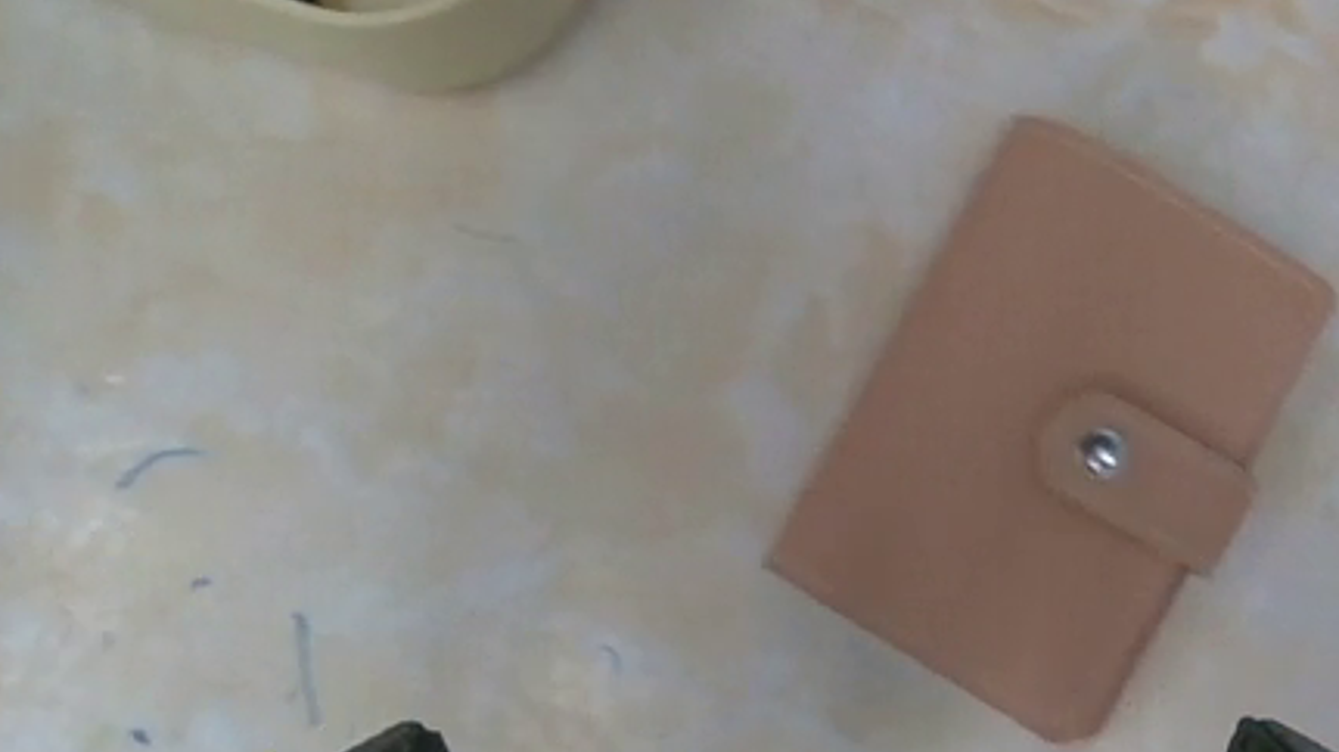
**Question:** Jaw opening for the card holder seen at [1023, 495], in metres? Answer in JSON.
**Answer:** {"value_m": 0.076}

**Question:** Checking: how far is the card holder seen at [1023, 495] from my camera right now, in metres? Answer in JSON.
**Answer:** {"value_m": 0.259}

